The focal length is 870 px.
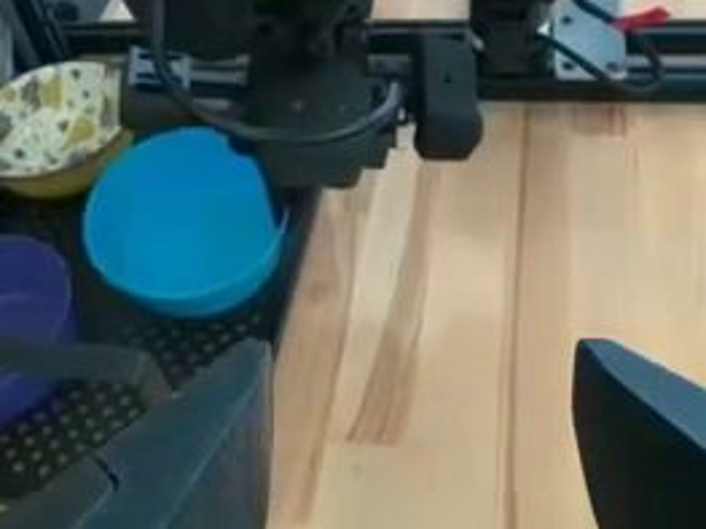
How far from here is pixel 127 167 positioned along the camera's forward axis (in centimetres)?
53.2

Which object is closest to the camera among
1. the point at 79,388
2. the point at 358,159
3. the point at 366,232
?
the point at 358,159

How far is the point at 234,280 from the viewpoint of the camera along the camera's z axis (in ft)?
1.700

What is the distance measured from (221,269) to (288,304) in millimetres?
46

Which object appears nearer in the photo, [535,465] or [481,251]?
[535,465]

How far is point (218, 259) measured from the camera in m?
0.539

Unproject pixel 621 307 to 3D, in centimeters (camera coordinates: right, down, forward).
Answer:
(15.9, 2.5, 51.4)

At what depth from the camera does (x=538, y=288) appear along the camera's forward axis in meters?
0.530

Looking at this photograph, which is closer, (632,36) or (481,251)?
(481,251)

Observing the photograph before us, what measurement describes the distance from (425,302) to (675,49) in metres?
0.287

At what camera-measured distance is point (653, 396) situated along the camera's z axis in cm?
8.9

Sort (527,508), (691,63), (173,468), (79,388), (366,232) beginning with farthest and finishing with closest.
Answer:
1. (691,63)
2. (366,232)
3. (79,388)
4. (527,508)
5. (173,468)

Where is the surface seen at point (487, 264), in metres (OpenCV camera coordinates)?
(0.084, 0.000, 0.547)

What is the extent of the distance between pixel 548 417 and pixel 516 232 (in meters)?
0.135

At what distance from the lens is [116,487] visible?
6.9 centimetres

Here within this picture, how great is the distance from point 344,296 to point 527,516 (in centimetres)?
17.5

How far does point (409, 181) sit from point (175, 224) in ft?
0.533

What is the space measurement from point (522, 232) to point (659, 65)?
0.567ft

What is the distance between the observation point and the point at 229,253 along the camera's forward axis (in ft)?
1.770

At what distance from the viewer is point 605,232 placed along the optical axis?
21.69 inches

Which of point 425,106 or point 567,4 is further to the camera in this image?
point 567,4

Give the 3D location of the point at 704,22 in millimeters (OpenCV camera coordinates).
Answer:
(263, -181, 641)

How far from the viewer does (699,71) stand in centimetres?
61.5
